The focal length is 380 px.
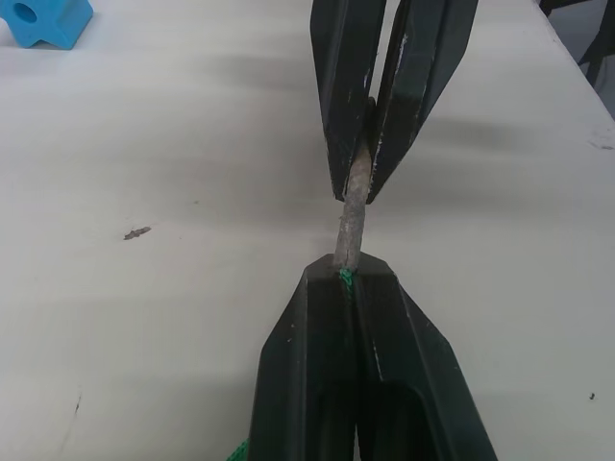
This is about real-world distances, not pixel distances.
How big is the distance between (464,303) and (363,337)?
1.84 inches

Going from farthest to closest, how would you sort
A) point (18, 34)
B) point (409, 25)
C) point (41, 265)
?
1. point (18, 34)
2. point (41, 265)
3. point (409, 25)

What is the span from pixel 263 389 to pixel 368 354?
18 mm

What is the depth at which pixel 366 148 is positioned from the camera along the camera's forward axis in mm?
89

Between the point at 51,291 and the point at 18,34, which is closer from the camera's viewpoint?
the point at 51,291

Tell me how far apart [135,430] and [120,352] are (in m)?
0.019

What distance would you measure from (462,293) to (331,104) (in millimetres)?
60

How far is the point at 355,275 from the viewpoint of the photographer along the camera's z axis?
0.079 metres

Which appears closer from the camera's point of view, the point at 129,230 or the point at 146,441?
the point at 146,441

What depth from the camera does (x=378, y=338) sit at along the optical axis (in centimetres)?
6.3

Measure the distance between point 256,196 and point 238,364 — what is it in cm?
5.1

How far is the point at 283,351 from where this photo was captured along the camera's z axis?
0.214 feet

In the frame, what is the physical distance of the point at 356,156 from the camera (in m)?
0.089

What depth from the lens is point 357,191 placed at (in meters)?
0.088

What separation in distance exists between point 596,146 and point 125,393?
16.8 centimetres

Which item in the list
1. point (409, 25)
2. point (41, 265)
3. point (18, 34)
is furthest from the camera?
point (18, 34)

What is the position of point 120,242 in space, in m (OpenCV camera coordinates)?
(-0.054, 0.004, 0.108)

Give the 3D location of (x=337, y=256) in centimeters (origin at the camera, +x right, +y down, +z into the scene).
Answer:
(0.7, 0.6, 8.7)

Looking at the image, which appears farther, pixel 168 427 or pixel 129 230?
pixel 129 230

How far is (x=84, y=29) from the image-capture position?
0.555 ft

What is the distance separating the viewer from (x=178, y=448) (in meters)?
0.080

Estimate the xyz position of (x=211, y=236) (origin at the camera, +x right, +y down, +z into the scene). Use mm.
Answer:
(-28, 2, 111)

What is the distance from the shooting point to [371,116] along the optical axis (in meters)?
0.089
